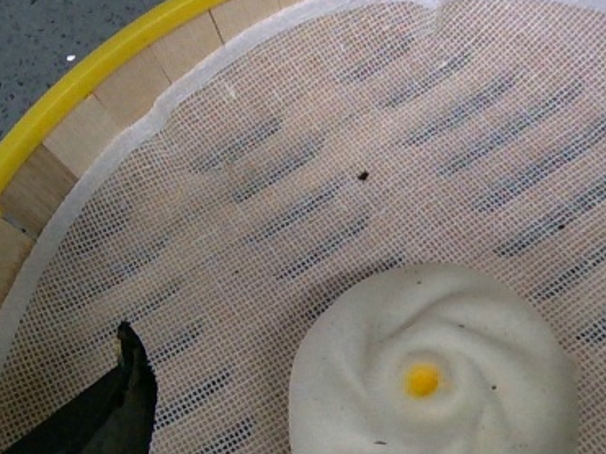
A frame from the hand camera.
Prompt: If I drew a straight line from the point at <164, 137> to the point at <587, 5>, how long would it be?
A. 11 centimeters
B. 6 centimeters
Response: A

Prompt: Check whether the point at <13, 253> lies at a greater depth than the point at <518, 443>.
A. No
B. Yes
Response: B

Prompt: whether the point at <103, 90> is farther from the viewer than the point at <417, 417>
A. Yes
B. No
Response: A

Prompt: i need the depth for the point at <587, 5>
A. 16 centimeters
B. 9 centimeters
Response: A

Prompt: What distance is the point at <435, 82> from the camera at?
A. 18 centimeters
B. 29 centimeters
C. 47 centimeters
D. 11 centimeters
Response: A

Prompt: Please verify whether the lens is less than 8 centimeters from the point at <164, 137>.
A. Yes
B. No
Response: B

